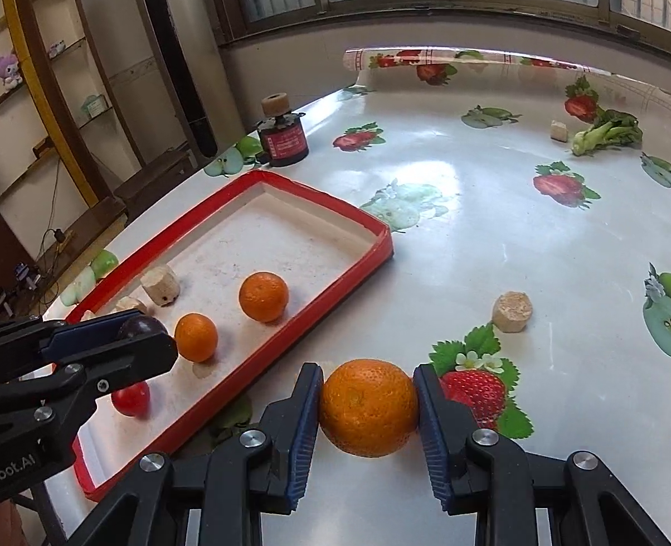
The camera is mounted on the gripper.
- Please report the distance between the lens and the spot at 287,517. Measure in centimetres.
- The spot at 287,517 sits about 15.4 centimetres away.
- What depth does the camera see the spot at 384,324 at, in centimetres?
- Maybe 23.0 centimetres.
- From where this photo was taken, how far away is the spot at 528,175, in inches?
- It's about 12.3 inches away.
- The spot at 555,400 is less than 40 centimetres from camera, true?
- yes
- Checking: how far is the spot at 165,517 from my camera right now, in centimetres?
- It's 5.5 centimetres away.
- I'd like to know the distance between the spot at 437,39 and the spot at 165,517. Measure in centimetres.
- 148.5 centimetres or so.
